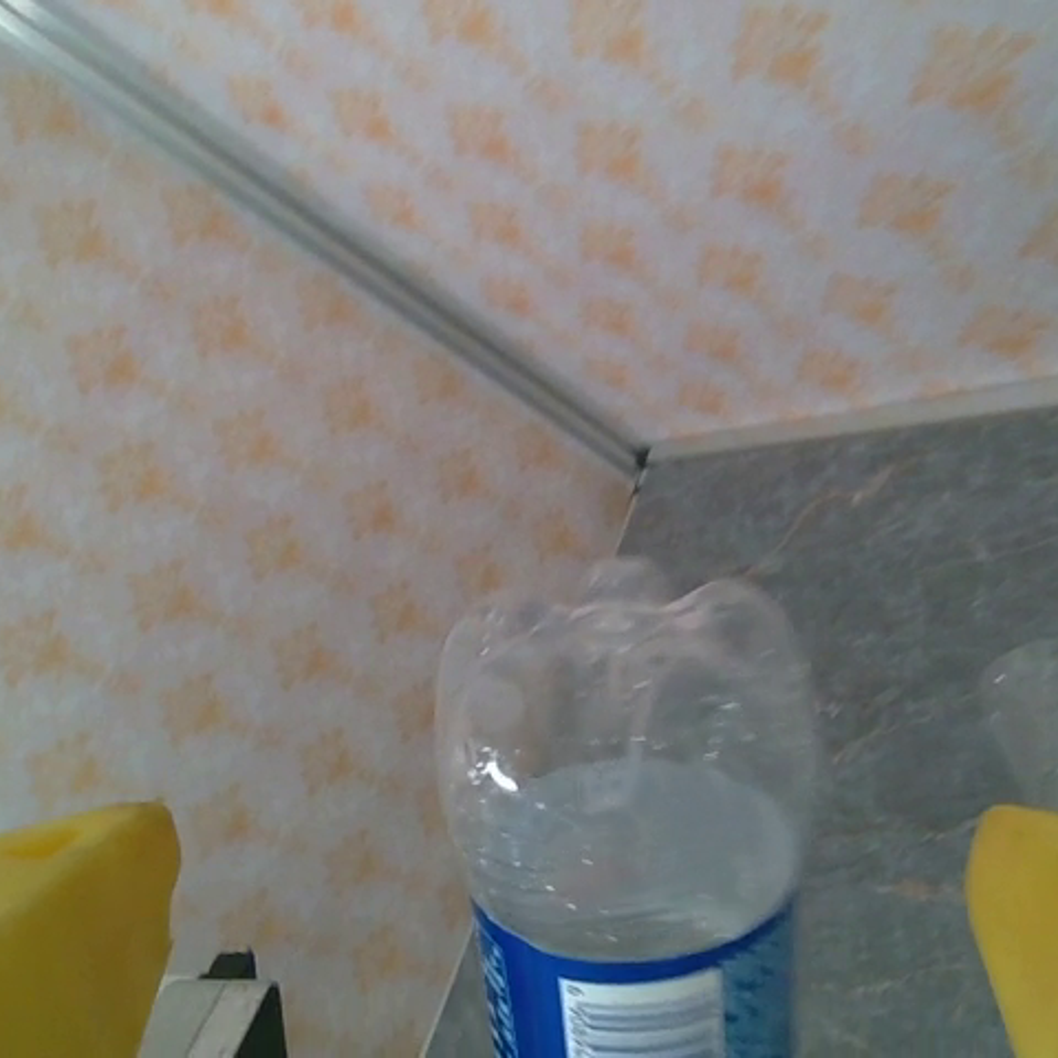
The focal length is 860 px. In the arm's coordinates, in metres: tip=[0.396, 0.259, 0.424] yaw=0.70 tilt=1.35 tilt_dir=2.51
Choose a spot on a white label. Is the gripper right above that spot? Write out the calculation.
White label: pixel (660, 1019)
Going straight down, the gripper lands: right of the image
Offset right in the image ~ -0.030 m
Offset up in the image ~ -0.003 m
Image right, in the arm's axes = (cos(yaw), sin(yaw)) = (cos(0.70), sin(0.70)) = (0.765, 0.644)
Image up, in the arm's axes = (-sin(yaw), cos(yaw)) = (-0.644, 0.765)
Move = offset right * image right + offset up * image up = -0.030 * (0.765, 0.644) + (-0.003) * (-0.644, 0.765) = (-0.021, -0.022) m
Target = tip + move = (0.396, 0.259) + (-0.021, -0.022) = (0.375, 0.237) m
Length of the move = sqrt((-0.021)**2 + (-0.022)**2) = 0.030 m
Lined up (within 0.02 m)? 0.030 >= 0.02, so no
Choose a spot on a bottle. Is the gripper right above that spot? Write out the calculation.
Bottle: pixel (631, 739)
Going straight down, the gripper lands: right of the image
Offset right in the image ~ -0.011 m
Offset up in the image ~ 0.026 m
Image right, in the arm's axes = (cos(yaw), sin(yaw)) = (cos(0.70), sin(0.70)) = (0.765, 0.644)
Image up, in the arm's axes = (-sin(yaw), cos(yaw)) = (-0.644, 0.765)
Move = offset right * image right + offset up * image up = -0.011 * (0.765, 0.644) + 0.026 * (-0.644, 0.765) = (-0.025, 0.013) m
Target = tip + move = (0.396, 0.259) + (-0.025, 0.013) = (0.371, 0.272) m
Length of the move = sqrt((-0.025)**2 + 0.013**2) = 0.028 m
Lined up (within 0.02 m)? 0.028 >= 0.02, so no
